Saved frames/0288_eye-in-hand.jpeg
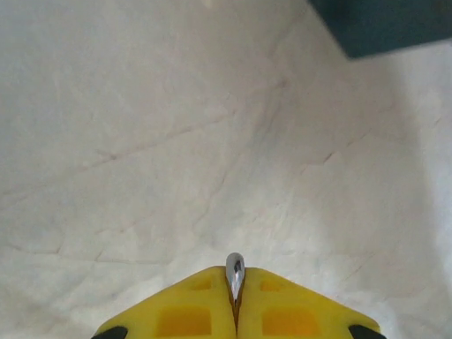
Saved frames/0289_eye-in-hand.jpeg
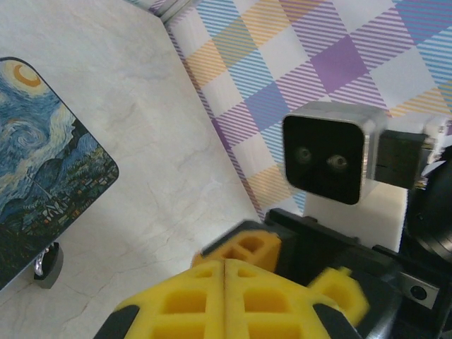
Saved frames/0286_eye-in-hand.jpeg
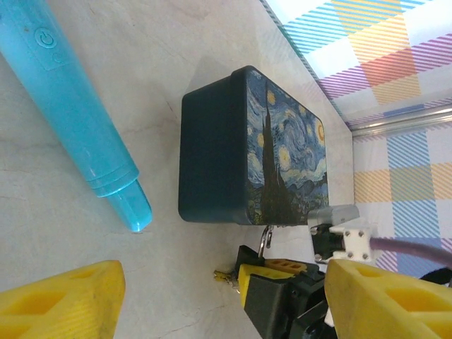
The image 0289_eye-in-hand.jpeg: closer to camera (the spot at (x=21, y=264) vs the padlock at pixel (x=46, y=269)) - the spot at (x=21, y=264)
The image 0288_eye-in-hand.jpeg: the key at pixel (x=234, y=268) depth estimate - 8.9 centimeters
